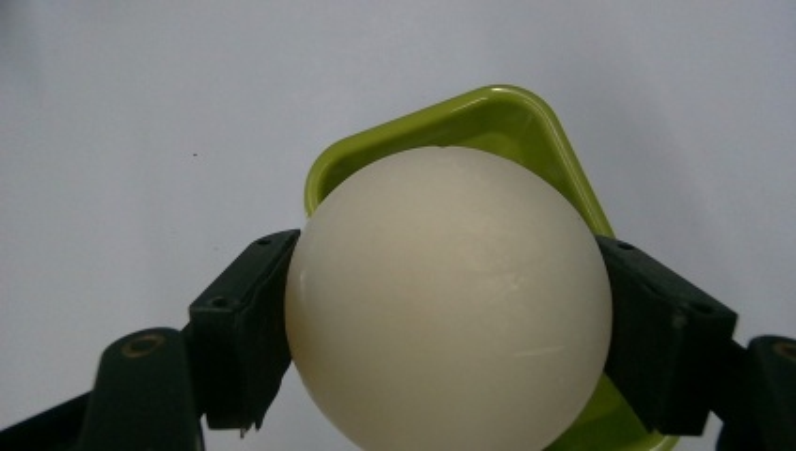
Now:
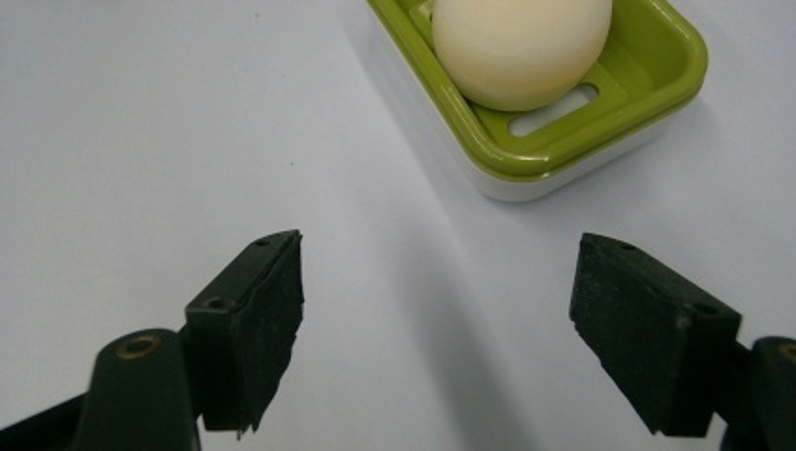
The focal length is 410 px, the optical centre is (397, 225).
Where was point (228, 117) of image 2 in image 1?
[151, 293]
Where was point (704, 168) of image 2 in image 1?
out of view
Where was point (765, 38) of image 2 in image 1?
[768, 310]
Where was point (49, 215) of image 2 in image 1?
out of view
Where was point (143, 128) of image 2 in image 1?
[57, 287]
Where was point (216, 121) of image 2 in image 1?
[138, 295]
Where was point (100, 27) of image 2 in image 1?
[18, 133]
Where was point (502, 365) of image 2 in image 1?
out of view
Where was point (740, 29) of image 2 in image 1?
[743, 291]
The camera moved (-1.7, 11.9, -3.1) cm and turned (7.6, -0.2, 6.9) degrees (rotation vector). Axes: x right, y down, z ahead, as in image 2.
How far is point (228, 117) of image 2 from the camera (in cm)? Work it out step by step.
Same point in image 1: (151, 293)
Lens distortion: small
With the camera's turn undone = (151, 293) rotated by (-7.6, 0.2, -6.9) degrees = (158, 381)
Disparity in y = 381 - 117 = 264 px
Pixels from centre = 381 - 225 = 156 px
Depth = (focal length * move down - pixels from centre * move ahead) / disparity = (410 * 11.9 - 156 * (-3.1)) / 264 = (4879 - (-483.6)) / 264 = 5362.6 / 264 = 20.3 cm
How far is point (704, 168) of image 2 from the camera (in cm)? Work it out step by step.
Same point in image 1: out of view, so can't triangulate
Depth: about 16.6 cm
